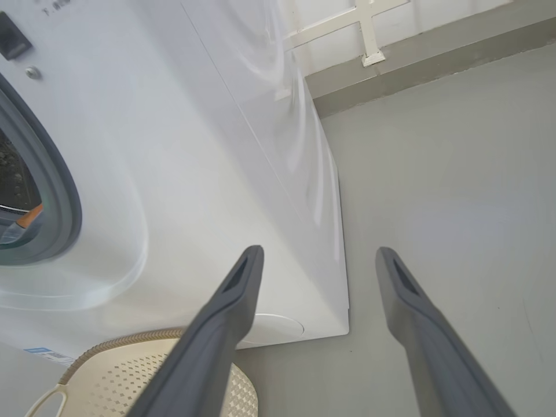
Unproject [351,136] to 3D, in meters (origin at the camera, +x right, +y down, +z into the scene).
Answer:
(0.190, -0.187, 0.716)

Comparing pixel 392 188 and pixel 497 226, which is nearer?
pixel 497 226

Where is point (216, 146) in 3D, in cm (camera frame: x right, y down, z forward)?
(-3.8, -4.0, 18.7)

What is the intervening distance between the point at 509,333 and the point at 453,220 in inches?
7.34

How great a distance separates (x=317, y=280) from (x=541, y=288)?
28.8cm

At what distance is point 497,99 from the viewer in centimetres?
56.4

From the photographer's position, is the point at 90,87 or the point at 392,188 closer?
the point at 90,87

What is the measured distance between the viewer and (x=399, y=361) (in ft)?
1.13

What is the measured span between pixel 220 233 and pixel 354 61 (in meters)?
0.81

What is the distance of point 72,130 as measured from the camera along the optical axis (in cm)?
21.2

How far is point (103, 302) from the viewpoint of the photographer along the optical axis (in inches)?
14.22

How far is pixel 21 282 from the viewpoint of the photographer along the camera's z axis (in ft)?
1.25

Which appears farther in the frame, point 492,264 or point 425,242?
point 425,242

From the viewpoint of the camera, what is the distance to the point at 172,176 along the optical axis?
0.21 metres

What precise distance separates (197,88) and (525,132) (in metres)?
0.60

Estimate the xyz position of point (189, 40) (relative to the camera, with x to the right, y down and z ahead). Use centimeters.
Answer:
(-5.2, -10.0, 17.2)

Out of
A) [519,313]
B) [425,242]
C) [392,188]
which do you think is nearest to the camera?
[519,313]

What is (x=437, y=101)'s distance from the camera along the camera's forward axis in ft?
2.14

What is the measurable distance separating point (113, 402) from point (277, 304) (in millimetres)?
332

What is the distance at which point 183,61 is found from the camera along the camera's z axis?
0.540 feet

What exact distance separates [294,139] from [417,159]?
350mm

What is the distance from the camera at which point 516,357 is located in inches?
11.14

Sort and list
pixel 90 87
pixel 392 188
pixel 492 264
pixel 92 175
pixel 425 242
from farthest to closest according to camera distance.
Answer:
pixel 392 188
pixel 425 242
pixel 492 264
pixel 92 175
pixel 90 87
